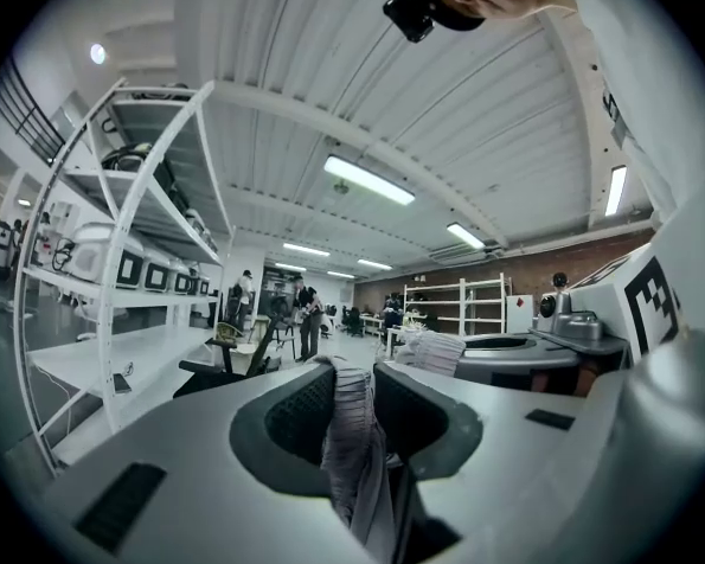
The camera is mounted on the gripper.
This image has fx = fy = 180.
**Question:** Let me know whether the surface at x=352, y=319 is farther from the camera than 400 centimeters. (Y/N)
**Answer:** Y

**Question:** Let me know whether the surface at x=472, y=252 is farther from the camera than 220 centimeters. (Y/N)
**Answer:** Y

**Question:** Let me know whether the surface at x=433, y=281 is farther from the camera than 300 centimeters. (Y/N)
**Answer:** Y

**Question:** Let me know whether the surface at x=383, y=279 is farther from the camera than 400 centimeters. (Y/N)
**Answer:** Y

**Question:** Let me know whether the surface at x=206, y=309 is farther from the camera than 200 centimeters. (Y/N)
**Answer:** Y

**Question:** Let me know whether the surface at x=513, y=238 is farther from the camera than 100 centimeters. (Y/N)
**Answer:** Y

